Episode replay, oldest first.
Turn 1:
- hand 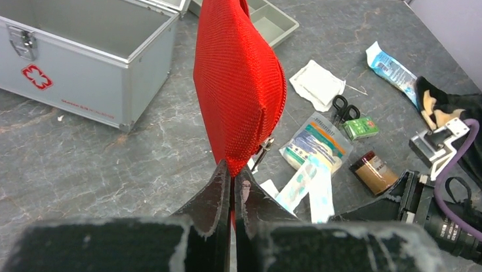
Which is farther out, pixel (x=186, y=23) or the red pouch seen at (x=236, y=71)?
Pixel (x=186, y=23).

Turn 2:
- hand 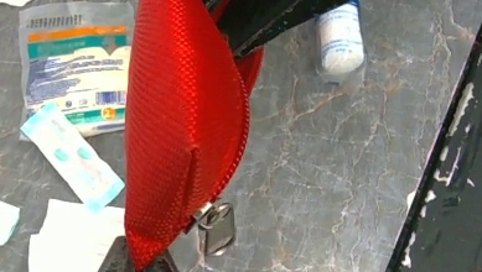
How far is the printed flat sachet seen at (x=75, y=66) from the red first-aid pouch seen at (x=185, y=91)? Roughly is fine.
13 inches.

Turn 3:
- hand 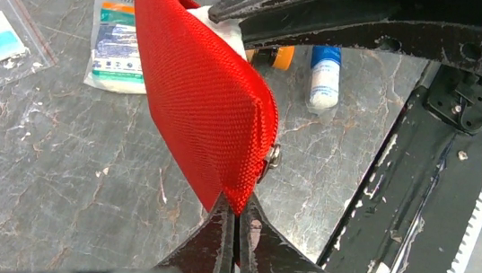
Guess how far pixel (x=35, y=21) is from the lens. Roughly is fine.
16 inches.

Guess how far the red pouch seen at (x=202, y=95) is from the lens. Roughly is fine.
5 inches.

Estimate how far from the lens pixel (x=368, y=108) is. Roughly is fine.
17 inches.

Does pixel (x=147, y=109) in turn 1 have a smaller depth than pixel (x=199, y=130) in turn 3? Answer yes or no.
No.

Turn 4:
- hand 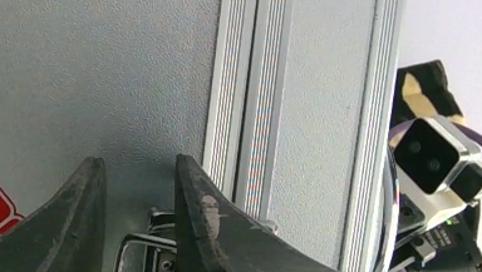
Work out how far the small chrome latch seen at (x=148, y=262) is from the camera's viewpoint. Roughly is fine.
6 inches.

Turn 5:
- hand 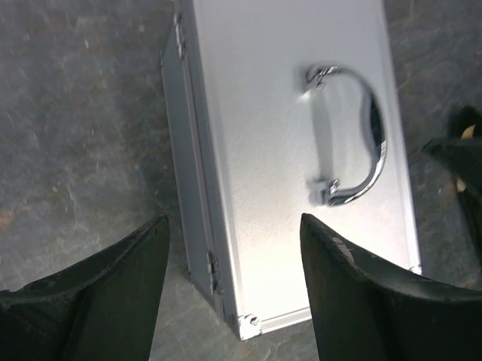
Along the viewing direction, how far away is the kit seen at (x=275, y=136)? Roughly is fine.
9 inches.

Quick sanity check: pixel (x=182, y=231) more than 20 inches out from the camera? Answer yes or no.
No.

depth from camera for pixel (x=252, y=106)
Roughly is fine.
9 inches.

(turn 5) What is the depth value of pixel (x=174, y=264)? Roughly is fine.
14 inches.

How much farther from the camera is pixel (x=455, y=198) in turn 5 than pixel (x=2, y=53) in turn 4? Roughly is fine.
14 inches.

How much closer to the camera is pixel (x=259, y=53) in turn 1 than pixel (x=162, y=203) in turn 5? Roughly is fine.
9 inches.

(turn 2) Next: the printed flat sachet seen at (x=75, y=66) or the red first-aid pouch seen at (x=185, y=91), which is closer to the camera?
The red first-aid pouch.

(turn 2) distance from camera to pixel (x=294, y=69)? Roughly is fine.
17 inches.

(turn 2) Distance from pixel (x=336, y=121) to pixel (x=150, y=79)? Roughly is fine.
12 inches.

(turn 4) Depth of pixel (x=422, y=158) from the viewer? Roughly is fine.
16 inches.

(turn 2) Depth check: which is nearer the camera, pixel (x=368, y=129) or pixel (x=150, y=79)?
Pixel (x=150, y=79).

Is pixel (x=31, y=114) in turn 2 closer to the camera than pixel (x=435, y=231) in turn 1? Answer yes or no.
No.

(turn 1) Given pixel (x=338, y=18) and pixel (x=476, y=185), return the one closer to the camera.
Pixel (x=476, y=185).

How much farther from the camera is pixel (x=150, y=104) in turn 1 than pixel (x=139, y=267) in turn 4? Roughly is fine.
12 inches.

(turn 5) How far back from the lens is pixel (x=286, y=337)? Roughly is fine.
15 inches.

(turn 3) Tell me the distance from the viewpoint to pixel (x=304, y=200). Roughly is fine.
15 inches.

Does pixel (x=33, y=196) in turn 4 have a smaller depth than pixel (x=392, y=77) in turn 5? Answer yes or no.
Yes.

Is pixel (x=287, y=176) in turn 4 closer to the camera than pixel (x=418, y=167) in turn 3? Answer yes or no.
Yes.

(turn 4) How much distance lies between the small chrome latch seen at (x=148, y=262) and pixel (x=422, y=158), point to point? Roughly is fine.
11 inches.

